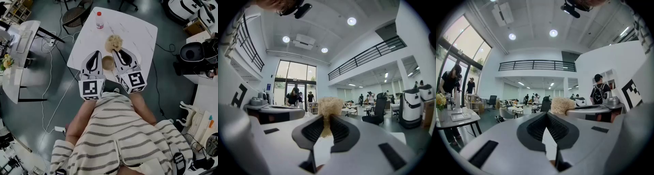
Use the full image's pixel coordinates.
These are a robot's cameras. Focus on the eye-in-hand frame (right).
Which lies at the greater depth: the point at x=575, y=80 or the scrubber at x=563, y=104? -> Of the pair the point at x=575, y=80 and the scrubber at x=563, y=104, the one farther out is the point at x=575, y=80.
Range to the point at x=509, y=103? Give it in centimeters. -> From where the picture was taken, the point at x=509, y=103 is about 450.2 centimeters away.
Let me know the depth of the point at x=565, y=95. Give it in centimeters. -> The camera sees the point at x=565, y=95 at a depth of 310.4 centimeters.
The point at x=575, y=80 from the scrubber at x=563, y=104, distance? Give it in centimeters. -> The estimated distance from the scrubber at x=563, y=104 to the point at x=575, y=80 is 460.7 centimeters.
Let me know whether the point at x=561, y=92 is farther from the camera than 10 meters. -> no
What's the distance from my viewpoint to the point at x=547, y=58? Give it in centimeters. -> The camera sees the point at x=547, y=58 at a depth of 370.8 centimeters.
